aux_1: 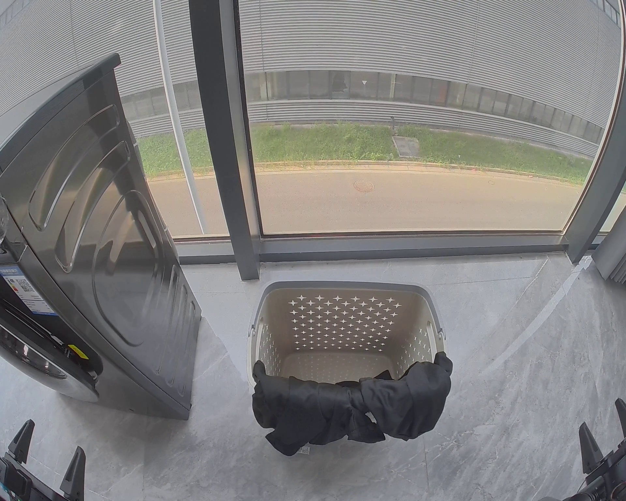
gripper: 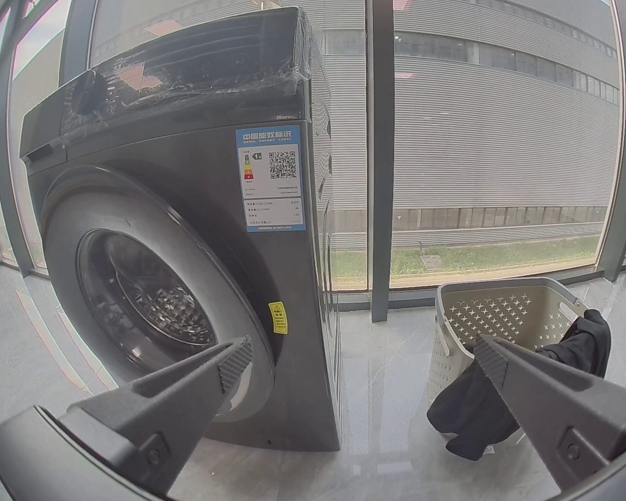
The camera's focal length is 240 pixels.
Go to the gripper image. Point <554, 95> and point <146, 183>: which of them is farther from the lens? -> point <554, 95>
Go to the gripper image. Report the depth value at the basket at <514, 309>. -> 52.2 centimeters
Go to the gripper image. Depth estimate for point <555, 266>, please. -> 89.2 centimeters
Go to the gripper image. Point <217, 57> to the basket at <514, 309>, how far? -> 83.3 centimeters
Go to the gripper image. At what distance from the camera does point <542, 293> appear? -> 47.2 centimeters
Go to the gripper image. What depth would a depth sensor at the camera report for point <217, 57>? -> 18.5 centimeters
